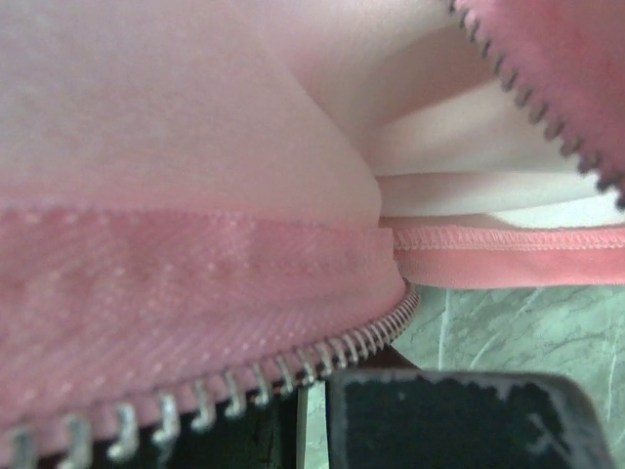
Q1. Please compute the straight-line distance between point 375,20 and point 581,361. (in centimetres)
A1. Roughly 15.8 centimetres in a straight line.

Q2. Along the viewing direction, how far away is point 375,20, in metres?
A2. The camera is 0.091 metres from point 375,20.

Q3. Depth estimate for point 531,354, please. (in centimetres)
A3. 16.4 centimetres from the camera.

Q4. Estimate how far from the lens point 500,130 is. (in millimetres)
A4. Depth: 112 millimetres.

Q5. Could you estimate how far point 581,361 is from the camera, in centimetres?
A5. Estimated at 16.6 centimetres.

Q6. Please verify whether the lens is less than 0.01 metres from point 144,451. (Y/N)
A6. N

